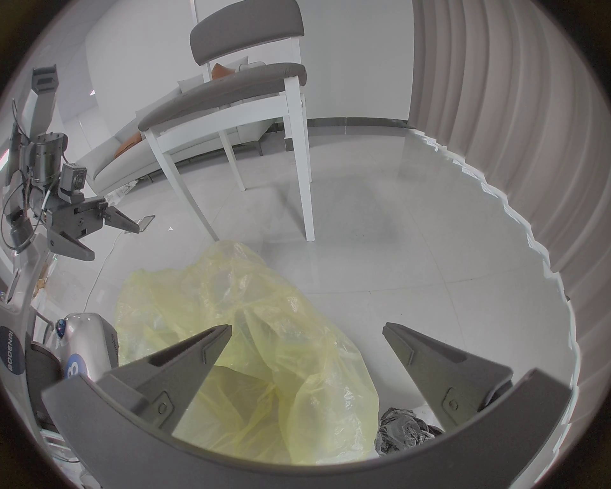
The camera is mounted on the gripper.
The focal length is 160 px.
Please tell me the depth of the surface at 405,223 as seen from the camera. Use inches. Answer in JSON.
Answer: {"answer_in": 20.8}
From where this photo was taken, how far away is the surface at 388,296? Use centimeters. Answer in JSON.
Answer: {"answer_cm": 37.7}
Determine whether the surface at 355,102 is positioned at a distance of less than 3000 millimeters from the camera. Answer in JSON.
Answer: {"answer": true}
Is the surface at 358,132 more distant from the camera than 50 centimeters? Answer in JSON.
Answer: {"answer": true}
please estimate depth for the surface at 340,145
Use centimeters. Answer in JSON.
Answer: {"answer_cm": 107.3}
